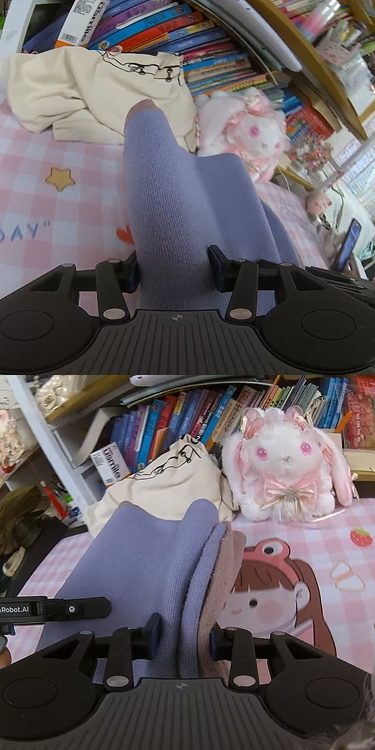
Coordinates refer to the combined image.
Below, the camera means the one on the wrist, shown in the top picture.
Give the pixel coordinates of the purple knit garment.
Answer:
(177,207)

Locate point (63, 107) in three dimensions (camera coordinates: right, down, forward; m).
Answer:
(-0.171, -0.115, 0.251)

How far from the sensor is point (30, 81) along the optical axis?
0.22 meters

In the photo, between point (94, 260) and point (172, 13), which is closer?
point (94, 260)

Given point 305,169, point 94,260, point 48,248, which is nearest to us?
point 48,248

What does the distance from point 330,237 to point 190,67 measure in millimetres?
610

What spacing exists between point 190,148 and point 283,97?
0.31m

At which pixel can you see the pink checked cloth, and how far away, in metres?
[19,179], 0.178 metres

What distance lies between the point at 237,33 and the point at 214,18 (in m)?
0.05

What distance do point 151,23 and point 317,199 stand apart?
26.01 inches

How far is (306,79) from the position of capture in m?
0.51

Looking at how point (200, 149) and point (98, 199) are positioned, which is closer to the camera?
point (98, 199)

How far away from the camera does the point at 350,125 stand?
1.971ft

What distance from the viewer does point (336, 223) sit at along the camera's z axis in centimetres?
100.3

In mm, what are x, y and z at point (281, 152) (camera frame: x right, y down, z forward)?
(191, -73, 406)

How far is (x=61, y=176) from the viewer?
21.5 cm

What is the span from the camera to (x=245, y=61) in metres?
0.41

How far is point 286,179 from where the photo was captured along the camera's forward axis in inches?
24.03

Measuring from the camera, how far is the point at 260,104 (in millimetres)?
341
